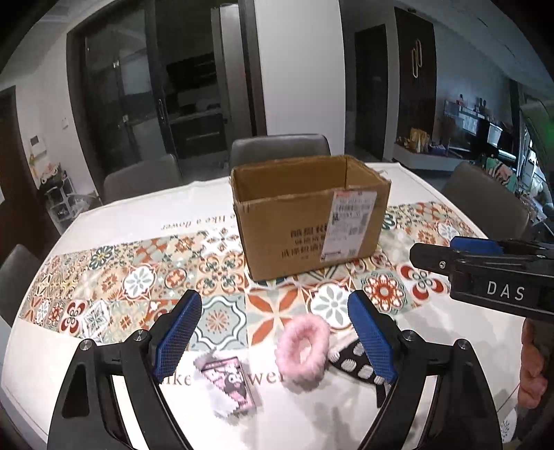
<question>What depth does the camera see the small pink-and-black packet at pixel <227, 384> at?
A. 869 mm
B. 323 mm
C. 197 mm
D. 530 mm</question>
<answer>C</answer>
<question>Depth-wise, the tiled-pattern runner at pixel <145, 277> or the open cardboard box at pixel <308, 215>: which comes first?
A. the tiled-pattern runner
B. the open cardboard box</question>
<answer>B</answer>
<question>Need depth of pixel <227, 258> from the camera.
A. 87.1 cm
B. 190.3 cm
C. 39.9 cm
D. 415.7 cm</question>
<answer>C</answer>
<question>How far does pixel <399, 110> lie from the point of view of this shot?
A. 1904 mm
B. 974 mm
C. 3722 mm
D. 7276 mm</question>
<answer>A</answer>
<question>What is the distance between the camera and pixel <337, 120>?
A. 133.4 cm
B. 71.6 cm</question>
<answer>A</answer>
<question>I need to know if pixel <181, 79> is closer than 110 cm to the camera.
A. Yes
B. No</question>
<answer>B</answer>
